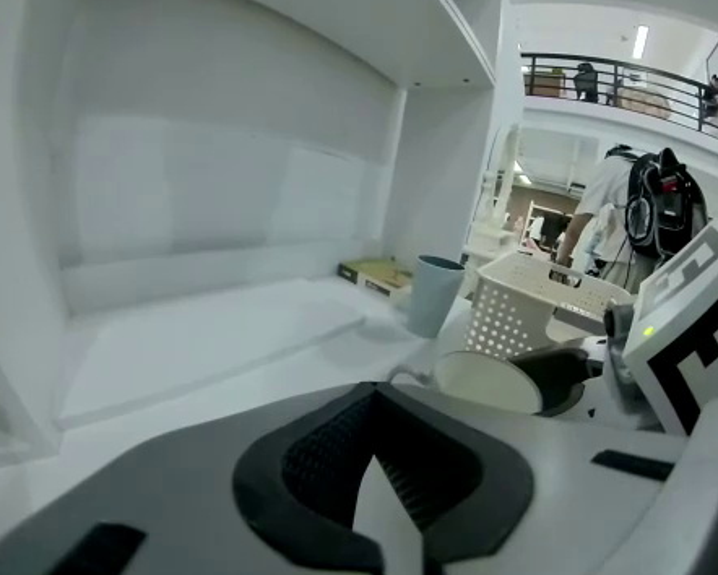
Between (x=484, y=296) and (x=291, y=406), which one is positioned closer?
(x=291, y=406)

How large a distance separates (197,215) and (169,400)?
0.910ft

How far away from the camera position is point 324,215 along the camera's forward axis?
1.730 ft

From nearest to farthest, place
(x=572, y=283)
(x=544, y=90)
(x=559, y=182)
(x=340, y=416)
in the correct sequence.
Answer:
(x=340, y=416)
(x=572, y=283)
(x=544, y=90)
(x=559, y=182)

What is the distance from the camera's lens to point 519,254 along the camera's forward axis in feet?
1.582

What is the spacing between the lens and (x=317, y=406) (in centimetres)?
8.9

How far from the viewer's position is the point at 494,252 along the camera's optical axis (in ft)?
4.110

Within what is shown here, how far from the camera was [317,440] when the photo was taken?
0.238 ft

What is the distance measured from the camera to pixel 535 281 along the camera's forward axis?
0.468 m

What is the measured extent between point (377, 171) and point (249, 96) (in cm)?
36.2

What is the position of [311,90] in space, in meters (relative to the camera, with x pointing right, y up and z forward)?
(-0.096, 0.374, 0.380)

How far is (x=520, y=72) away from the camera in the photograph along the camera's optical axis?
1178 mm

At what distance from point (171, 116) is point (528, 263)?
0.709 metres

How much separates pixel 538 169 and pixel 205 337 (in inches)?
222.08

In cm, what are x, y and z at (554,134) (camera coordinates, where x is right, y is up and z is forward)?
(288.3, 221.0, 258.1)

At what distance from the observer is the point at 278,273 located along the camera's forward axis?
475mm

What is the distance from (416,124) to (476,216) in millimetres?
912

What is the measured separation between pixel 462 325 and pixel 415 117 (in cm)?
52.7

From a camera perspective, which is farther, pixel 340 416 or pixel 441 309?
pixel 441 309

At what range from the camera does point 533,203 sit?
170.91 inches

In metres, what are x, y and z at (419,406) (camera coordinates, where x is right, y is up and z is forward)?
(0.022, -0.045, 0.087)

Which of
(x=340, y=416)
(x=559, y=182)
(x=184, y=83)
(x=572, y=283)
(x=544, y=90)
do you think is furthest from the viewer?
(x=559, y=182)

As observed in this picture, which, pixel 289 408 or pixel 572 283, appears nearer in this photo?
pixel 289 408
